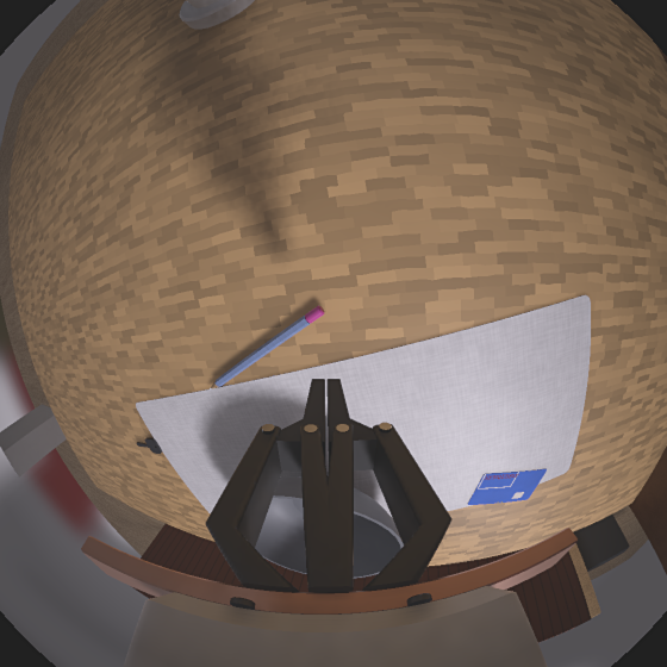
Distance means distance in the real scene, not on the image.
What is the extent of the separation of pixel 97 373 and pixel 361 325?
0.374 meters

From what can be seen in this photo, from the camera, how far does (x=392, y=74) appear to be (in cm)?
12.9

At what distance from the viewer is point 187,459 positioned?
0.285 metres

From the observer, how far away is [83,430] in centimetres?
35.5

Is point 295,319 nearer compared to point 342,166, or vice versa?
point 342,166

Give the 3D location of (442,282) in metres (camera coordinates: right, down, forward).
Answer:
(0.075, -0.035, 0.174)

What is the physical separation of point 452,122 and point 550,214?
9.9 cm

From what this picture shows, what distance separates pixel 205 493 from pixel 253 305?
0.294 metres

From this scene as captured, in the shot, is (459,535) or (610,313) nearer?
(610,313)

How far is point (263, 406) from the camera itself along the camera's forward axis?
0.231 metres

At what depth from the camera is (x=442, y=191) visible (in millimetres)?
155

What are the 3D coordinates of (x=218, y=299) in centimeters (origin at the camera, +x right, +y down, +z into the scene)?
(-9.5, -2.8, 20.7)

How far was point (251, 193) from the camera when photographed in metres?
0.176

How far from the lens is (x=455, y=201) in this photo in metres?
0.155

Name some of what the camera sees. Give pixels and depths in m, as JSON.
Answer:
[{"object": "key", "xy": [151, 444], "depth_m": 0.289}, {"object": "card", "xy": [506, 486], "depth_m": 0.219}, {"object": "pencil", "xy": [269, 346], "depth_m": 0.204}, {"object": "bowl", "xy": [290, 537], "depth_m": 0.265}]

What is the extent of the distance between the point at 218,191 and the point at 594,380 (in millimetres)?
376

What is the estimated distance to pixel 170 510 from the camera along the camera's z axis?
36.2cm

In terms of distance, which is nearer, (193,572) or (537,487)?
(537,487)
